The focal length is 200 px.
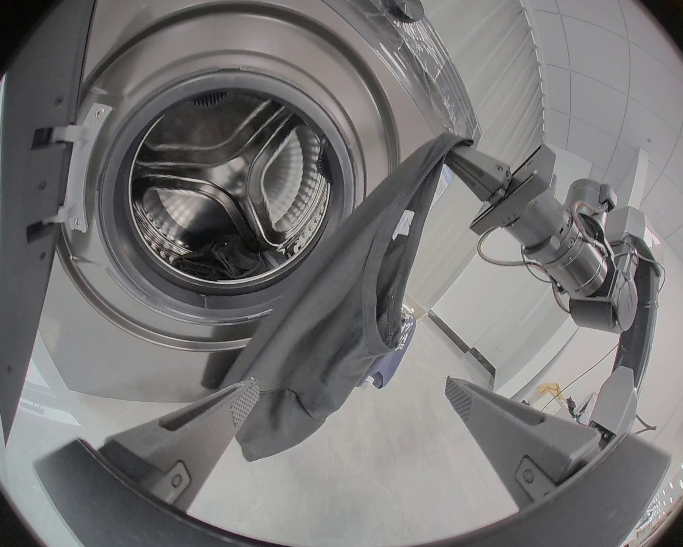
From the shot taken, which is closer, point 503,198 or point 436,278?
point 503,198

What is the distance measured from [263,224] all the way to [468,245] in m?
1.966

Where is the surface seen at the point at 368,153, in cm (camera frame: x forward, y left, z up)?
(23.9, -3.5, 15.9)

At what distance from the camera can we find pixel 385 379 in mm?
643

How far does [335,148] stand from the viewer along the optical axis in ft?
0.696

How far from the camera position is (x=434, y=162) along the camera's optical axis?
0.449 feet

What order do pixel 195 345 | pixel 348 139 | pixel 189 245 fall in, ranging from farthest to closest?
pixel 189 245 → pixel 195 345 → pixel 348 139

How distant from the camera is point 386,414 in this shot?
619 millimetres

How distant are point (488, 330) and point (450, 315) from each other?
0.476 m

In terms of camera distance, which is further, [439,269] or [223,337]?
[439,269]

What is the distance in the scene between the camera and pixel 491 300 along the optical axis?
6.110 feet

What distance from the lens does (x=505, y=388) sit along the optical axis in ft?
3.673

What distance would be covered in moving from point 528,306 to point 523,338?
0.354 m

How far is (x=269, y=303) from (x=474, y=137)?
47.2 cm

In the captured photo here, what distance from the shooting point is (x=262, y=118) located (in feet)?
1.189

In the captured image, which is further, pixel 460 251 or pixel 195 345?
pixel 460 251

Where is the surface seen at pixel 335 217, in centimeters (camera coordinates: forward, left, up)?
(29.3, 0.9, 8.4)

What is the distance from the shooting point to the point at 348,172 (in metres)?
0.238

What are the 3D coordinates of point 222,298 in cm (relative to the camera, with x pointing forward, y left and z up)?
(30.3, 19.8, -4.0)

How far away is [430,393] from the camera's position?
0.916 metres

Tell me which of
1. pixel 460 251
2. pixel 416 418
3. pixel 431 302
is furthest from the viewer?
pixel 431 302

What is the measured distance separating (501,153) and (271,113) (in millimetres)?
1774

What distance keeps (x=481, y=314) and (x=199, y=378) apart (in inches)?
96.99
